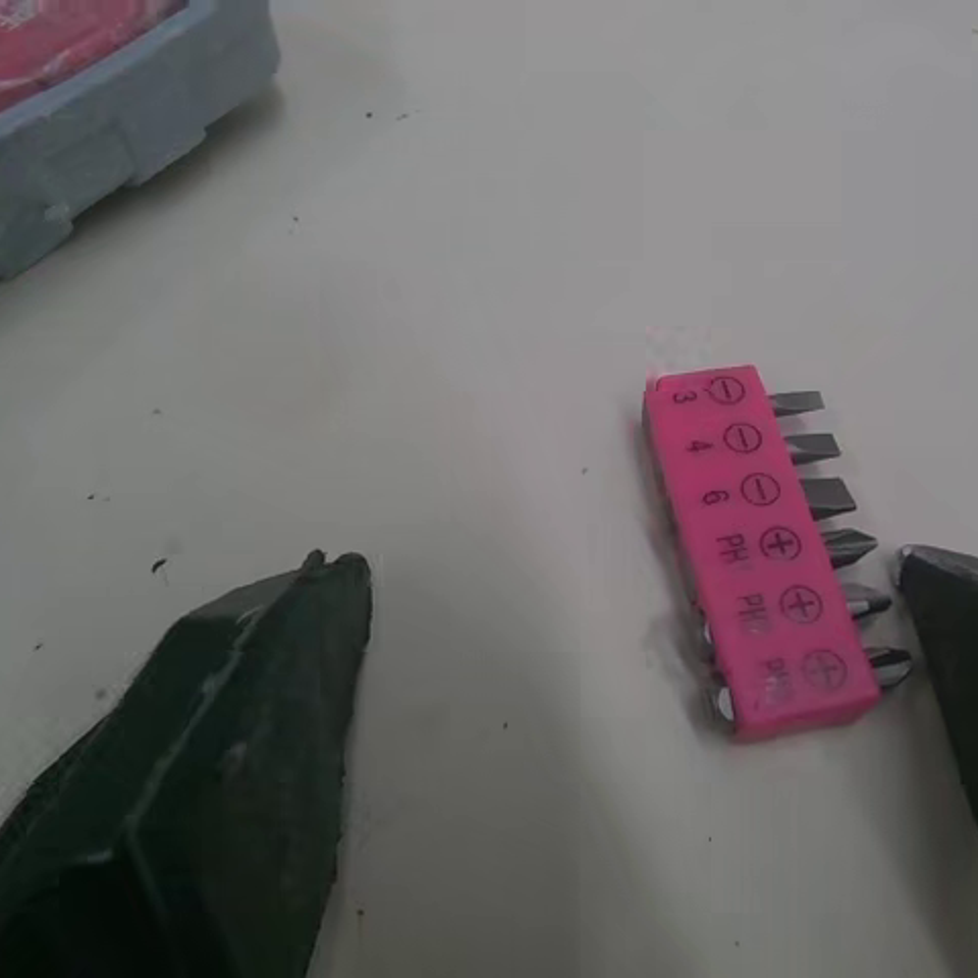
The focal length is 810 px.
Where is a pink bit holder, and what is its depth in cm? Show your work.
Location: (763, 545)
Endpoints: (702, 372), (812, 726)
Size in the image = √((812 - 702)² + (726 - 372)²) = 371 px
Physical size ≈ 4.6 cm
Depth = focal length × physical size / size in the image = 810 × 4.6 / 371 = 10.0 cm
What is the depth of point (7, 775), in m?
0.088
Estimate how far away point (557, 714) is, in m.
0.092
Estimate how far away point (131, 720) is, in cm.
6.1
